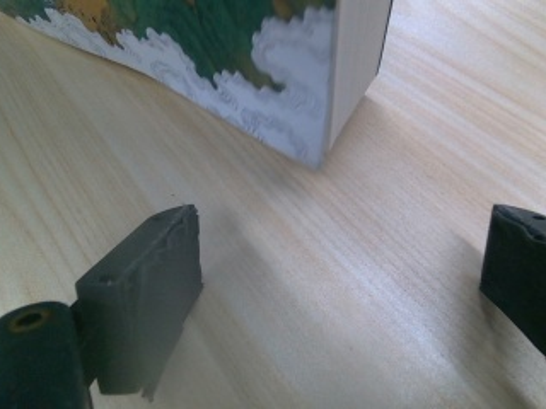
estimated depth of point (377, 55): 11 cm
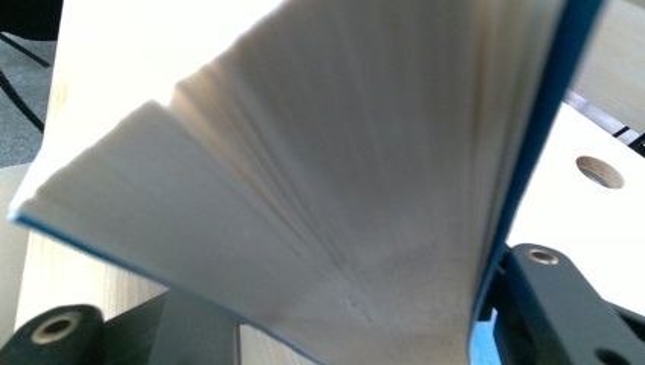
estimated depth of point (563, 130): 41 cm
